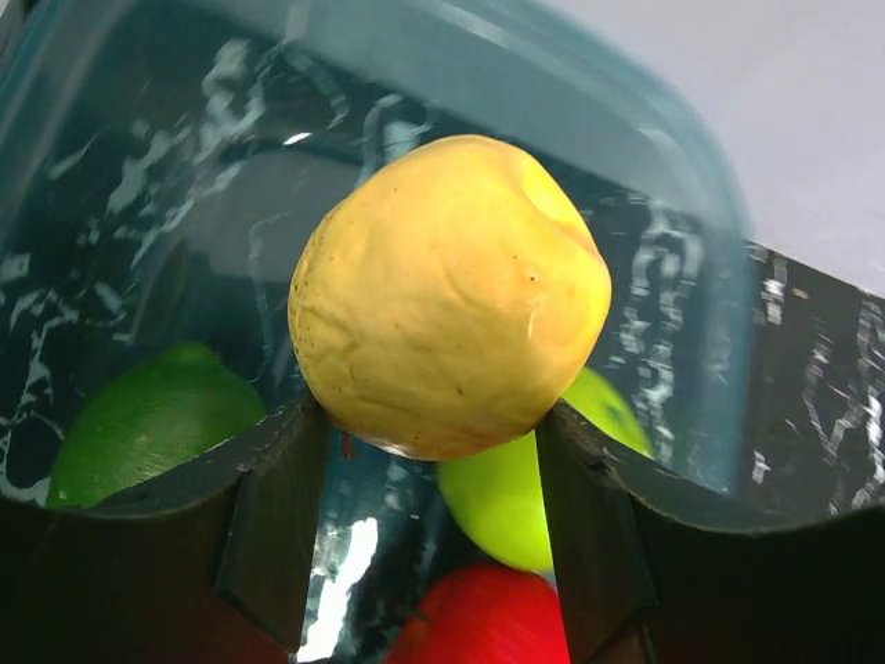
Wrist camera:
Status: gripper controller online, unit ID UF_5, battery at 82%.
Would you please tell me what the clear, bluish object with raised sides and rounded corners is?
It is a see-through plastic container.
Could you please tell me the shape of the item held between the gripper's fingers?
It is roughly round, with a slightly lumpy, wrinkled surface.
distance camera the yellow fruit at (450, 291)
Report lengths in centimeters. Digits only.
10.1
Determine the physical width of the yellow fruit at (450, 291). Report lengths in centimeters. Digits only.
7.1
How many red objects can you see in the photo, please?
Just one.
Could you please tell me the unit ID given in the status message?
The unit ID is UF_5.
